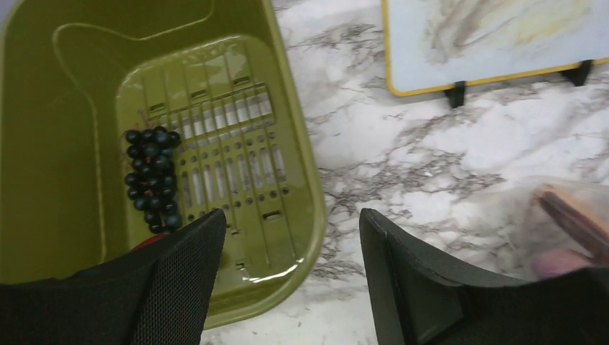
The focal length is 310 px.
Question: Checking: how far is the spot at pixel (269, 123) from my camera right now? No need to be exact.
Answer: 413 mm

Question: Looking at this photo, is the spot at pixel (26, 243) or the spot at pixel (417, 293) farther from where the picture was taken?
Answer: the spot at pixel (26, 243)

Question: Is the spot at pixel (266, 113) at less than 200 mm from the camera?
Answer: no

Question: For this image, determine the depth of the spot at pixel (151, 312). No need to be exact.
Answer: 76 mm

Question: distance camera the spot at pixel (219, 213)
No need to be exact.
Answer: 139 mm

